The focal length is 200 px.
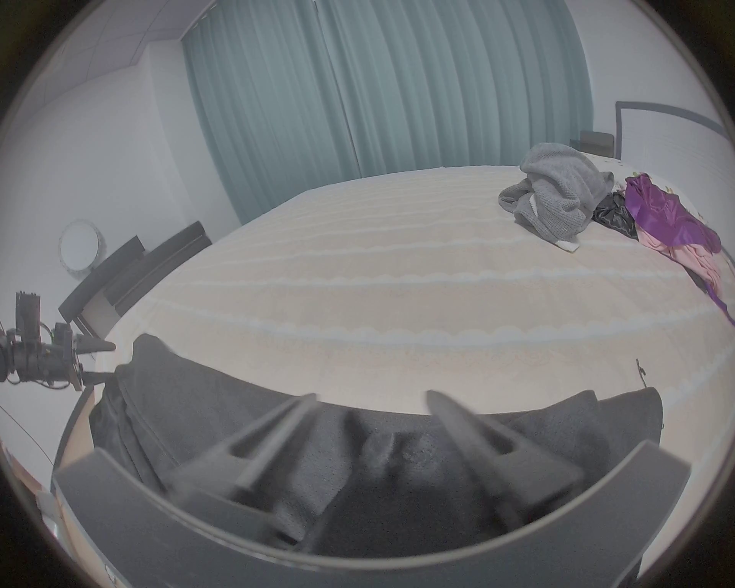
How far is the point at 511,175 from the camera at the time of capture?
539 millimetres

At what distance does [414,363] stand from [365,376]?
0.118ft

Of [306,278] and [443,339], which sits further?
[306,278]

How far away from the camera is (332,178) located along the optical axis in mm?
1421

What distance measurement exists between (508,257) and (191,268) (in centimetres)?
80.8

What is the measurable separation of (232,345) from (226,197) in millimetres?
2489

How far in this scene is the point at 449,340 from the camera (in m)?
0.139

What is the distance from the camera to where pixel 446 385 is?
4.48 inches

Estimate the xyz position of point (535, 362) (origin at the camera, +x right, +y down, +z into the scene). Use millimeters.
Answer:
(114, 46, 105)

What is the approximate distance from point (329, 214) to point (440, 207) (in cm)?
28.1

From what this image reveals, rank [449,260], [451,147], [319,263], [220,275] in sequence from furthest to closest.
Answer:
[451,147] → [220,275] → [319,263] → [449,260]

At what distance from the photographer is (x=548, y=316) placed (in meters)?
0.126

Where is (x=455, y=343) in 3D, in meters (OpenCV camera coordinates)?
(0.065, 0.036, 0.136)

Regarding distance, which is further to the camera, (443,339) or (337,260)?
(337,260)

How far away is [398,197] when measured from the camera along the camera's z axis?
49.3 centimetres

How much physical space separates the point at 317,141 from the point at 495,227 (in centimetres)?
156.0

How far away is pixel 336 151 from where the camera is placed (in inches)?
50.08

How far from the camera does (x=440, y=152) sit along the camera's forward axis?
1.076m

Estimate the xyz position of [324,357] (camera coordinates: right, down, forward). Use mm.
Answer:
(-35, 51, 154)

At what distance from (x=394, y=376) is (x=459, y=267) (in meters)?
0.140

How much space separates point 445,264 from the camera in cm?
21.2

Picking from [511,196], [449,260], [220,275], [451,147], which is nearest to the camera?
[449,260]

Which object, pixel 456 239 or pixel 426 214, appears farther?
pixel 426 214
